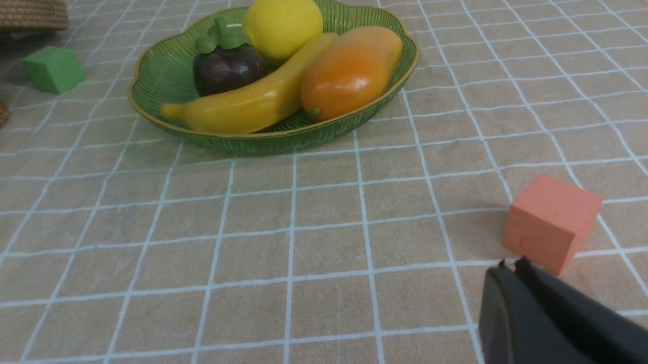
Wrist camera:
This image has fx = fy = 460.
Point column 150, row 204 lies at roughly 13.1 inches from the camera.
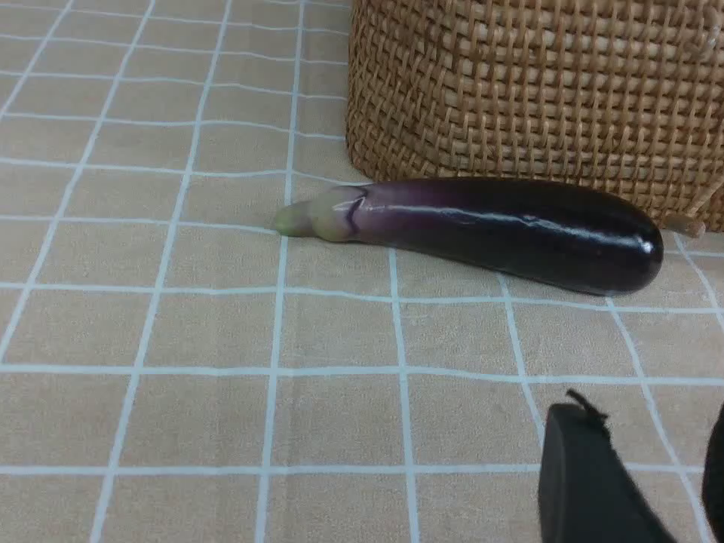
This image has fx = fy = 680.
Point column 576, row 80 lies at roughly 10.7 inches from the camera.
